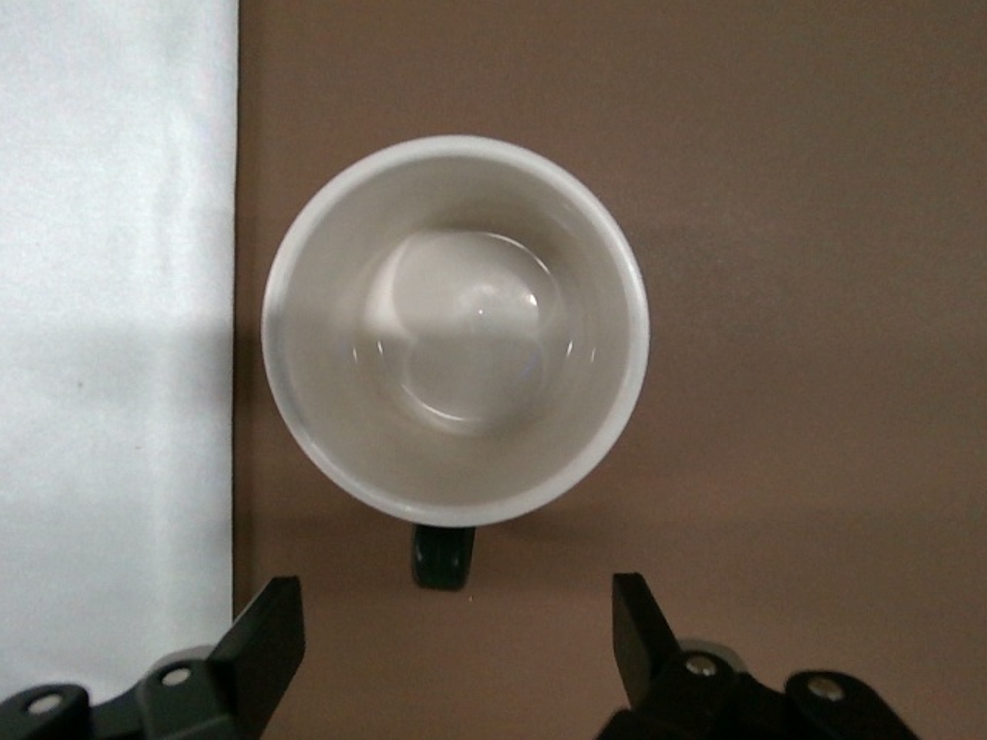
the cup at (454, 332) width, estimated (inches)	3.8
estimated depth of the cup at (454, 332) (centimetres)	22.7
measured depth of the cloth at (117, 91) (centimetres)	22.2
